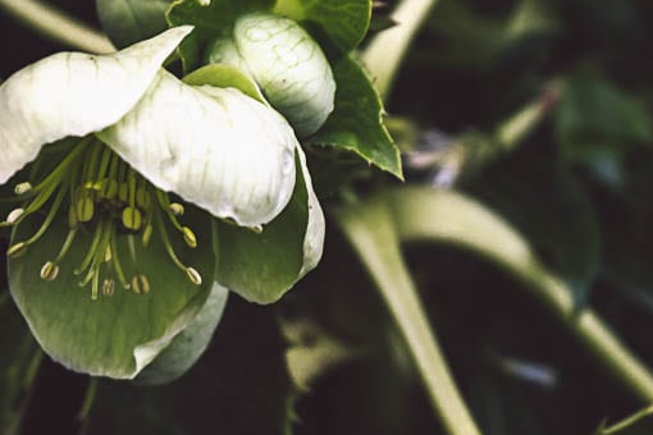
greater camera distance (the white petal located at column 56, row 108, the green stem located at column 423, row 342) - The green stem
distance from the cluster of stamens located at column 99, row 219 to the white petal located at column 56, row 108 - 27 millimetres
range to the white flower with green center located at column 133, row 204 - 206 millimetres
